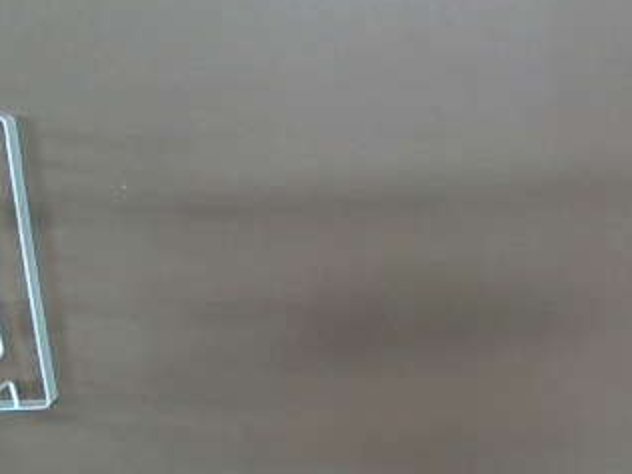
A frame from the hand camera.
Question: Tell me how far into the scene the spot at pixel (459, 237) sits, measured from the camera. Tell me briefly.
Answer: From the viewpoint of this photo, the spot at pixel (459, 237) is 58.9cm away.

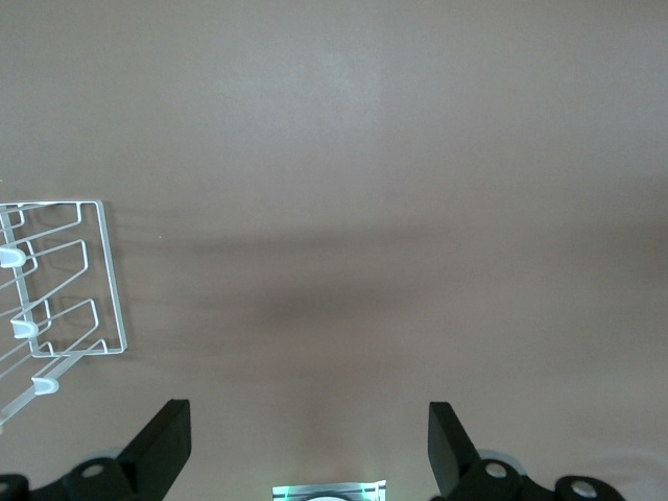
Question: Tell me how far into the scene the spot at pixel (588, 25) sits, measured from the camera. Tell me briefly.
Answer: From the viewpoint of this photo, the spot at pixel (588, 25) is 53.0cm away.

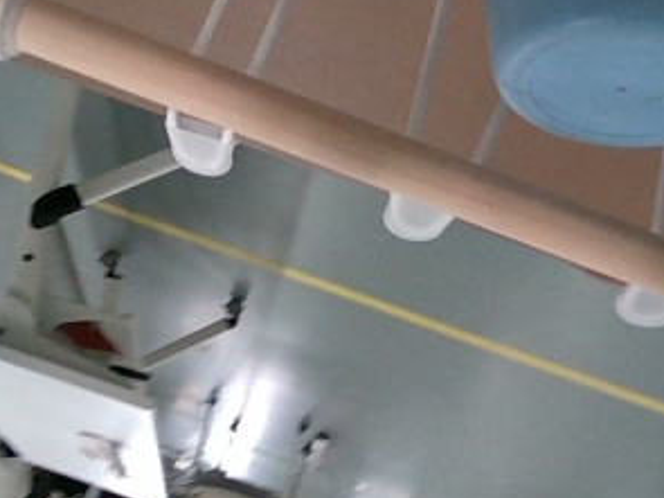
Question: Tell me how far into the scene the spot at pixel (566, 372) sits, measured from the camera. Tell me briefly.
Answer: From the viewpoint of this photo, the spot at pixel (566, 372) is 269.0cm away.

